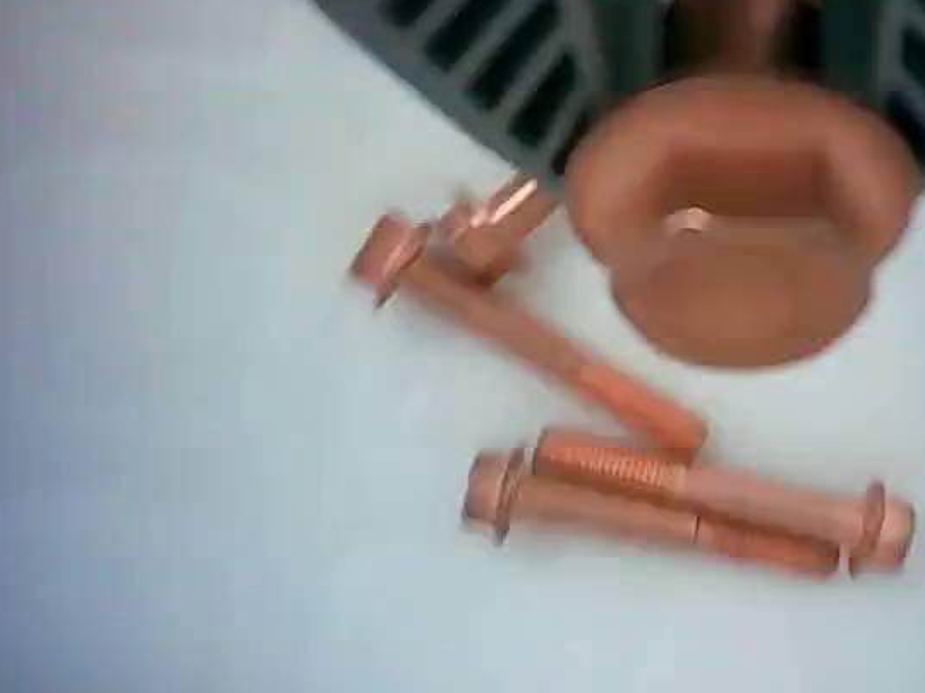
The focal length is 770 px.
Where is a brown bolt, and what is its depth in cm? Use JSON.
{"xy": [874, 525], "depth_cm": 28.2}
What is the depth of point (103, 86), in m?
0.364
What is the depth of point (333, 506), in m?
0.321
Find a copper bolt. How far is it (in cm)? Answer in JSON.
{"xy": [505, 494], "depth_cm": 29.7}
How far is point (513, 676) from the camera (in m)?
0.305
